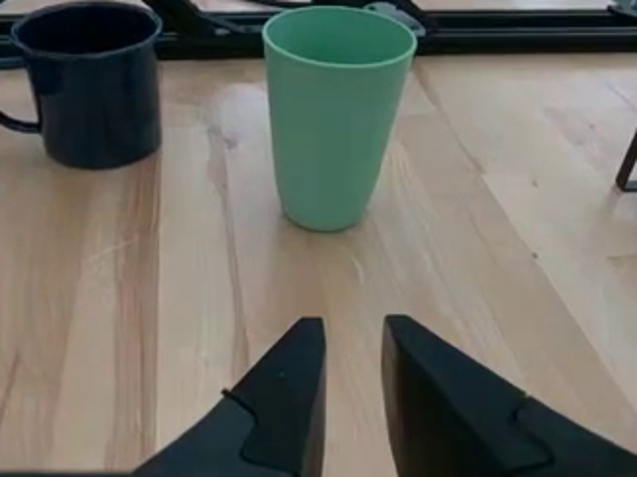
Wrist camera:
the green cup max extent - 0.137 m.
the green cup width - 0.069 m.
measured distance the green cup seen at (340, 49) to the black mug seen at (82, 39) - 0.201 m.
